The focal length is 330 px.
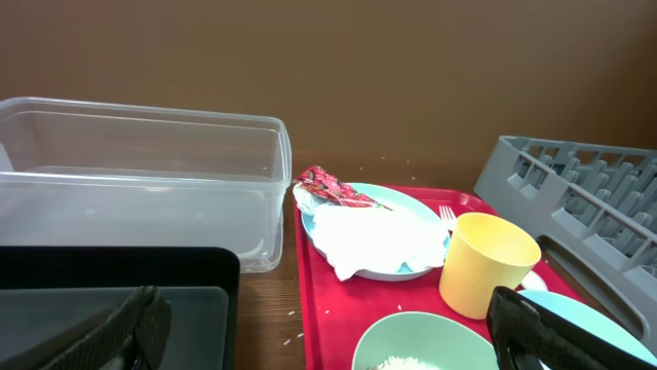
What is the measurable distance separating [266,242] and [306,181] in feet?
0.41

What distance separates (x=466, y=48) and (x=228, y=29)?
0.41 m

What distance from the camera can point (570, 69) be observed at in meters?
0.66

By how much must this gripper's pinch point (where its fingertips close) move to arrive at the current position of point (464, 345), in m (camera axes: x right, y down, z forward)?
(0.104, 0.087, 0.156)

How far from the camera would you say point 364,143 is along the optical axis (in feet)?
2.14

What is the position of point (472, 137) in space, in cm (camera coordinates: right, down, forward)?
(29.8, -10.1, 69.0)

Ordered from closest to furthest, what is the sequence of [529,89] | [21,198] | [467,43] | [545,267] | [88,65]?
[21,198], [545,267], [88,65], [467,43], [529,89]

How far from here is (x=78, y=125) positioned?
0.41 m

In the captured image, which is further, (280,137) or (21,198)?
(280,137)

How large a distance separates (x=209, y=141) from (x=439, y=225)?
1.065 feet

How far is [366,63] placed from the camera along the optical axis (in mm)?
579

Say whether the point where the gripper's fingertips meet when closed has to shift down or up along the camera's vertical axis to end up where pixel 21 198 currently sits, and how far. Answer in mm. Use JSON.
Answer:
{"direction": "up", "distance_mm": 24}

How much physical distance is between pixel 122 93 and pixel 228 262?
0.40 m

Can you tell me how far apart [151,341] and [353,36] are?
0.56m

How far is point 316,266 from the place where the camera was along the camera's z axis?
358 millimetres

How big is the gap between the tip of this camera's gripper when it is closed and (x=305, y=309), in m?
0.22

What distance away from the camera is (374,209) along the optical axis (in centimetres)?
42.2

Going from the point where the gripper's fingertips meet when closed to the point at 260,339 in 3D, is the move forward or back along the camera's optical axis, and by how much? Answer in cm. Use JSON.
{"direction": "forward", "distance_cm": 17.9}

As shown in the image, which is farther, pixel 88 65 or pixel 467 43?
pixel 467 43

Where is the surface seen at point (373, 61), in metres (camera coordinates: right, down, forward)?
(0.076, -0.217, 0.579)

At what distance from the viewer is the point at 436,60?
59.9 cm

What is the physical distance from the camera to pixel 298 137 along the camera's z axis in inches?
24.48

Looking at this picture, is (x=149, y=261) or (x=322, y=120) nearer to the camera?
(x=149, y=261)

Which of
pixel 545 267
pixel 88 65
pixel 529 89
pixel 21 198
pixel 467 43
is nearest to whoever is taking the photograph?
pixel 21 198

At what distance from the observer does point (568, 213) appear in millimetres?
411

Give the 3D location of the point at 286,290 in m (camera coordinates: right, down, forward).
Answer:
(-0.042, 0.102, 0.327)

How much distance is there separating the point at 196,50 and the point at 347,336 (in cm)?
47.2
